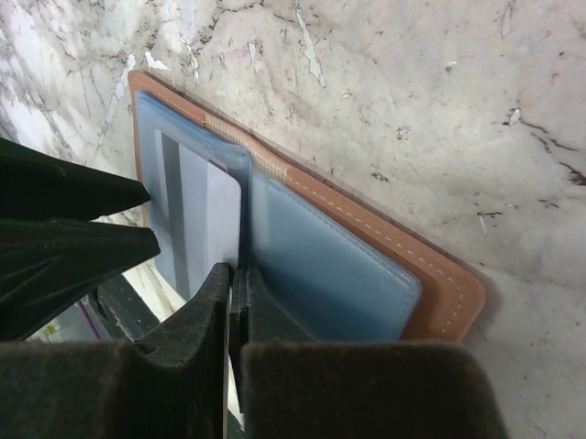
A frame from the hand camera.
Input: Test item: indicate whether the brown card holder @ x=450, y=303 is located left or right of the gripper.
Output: Right, that's it.
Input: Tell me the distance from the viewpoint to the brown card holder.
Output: The camera is 88 mm from the brown card holder.
